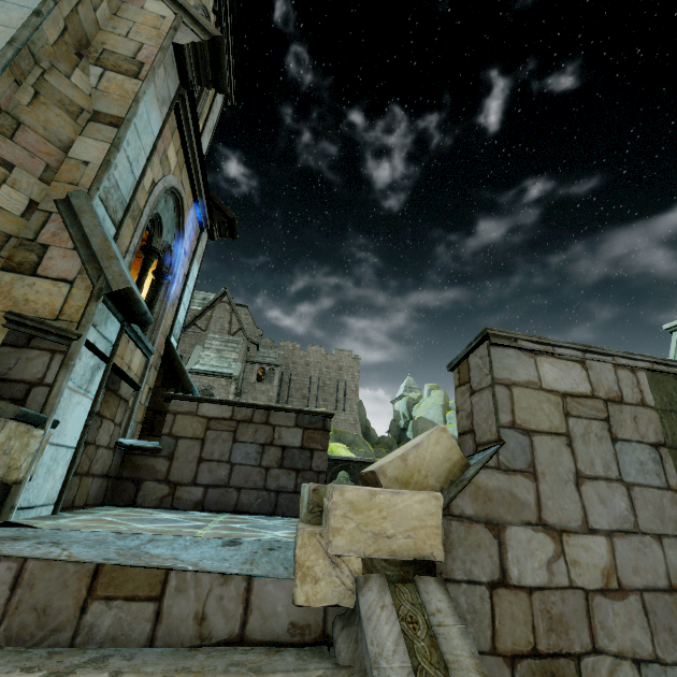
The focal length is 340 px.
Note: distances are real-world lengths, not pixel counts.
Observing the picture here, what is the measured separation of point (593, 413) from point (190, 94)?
25.3 ft

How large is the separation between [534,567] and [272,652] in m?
1.65

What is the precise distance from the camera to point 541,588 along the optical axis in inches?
84.6

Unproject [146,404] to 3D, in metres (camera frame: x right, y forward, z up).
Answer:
(-3.90, 6.99, -1.35)

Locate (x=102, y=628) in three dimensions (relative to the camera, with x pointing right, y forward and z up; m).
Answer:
(-1.13, 1.65, -1.39)

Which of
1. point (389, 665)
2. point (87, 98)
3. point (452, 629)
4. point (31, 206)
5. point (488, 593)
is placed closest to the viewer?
point (389, 665)

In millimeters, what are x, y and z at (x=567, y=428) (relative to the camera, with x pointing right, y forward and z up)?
(1764, 2644, -692)

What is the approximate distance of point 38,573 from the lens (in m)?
1.68

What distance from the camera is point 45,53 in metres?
4.11

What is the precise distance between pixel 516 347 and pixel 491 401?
53 centimetres

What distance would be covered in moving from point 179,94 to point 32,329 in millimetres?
4905

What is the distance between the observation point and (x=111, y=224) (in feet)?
14.7

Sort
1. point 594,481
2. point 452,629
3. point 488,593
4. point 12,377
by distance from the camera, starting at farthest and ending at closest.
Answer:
1. point 12,377
2. point 594,481
3. point 488,593
4. point 452,629

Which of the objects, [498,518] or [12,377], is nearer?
[498,518]

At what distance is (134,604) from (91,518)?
2114 mm

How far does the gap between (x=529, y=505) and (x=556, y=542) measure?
0.89 ft

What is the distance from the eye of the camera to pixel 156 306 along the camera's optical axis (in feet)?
22.7

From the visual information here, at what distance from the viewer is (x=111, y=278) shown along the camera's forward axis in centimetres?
356

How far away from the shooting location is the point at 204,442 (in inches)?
206

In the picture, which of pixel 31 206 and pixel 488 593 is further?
pixel 31 206

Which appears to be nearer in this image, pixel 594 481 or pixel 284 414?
pixel 594 481

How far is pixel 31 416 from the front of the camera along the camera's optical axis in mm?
2805

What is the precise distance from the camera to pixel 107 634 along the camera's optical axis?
164cm
